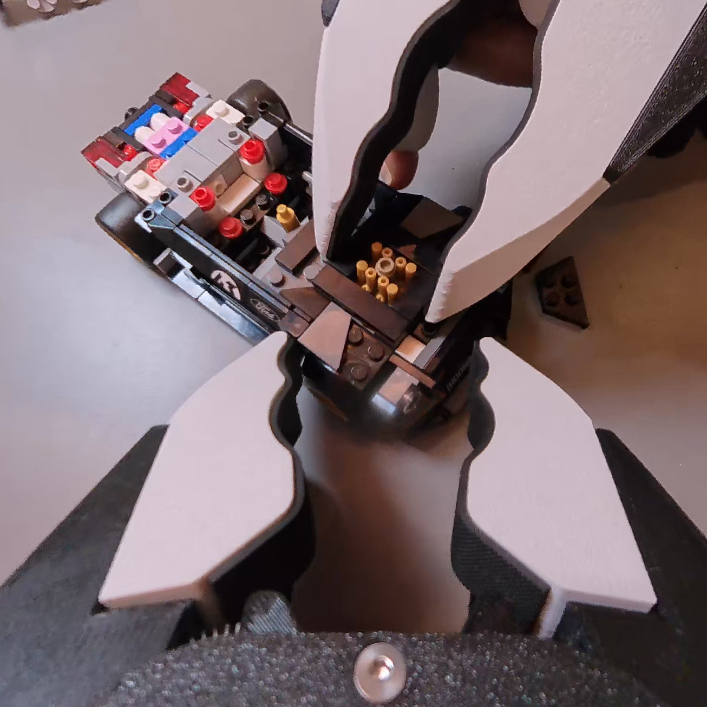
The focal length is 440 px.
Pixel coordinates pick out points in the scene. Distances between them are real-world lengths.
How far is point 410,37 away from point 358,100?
1.8 cm

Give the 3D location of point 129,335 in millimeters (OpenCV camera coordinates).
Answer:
(-80, -6, 165)

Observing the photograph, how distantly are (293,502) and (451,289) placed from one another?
2.81 inches

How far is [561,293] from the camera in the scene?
164 mm

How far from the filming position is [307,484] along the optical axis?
143 millimetres

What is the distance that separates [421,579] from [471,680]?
9.1cm

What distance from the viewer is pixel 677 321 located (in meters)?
0.160

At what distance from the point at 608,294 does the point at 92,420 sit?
0.194 m

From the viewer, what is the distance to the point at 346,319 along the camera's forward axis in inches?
5.17

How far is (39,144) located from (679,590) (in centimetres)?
26.0

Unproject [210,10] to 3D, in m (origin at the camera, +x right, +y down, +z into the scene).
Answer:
(-0.070, -0.172, 0.234)

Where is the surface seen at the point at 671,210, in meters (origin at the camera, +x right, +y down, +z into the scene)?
(0.138, -0.061, 0.180)

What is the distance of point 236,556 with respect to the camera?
2.56 inches

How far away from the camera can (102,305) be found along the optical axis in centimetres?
17.0

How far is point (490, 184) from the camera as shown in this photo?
106 mm

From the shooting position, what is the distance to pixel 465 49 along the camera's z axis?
0.144 meters

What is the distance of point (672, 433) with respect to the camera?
0.471 feet
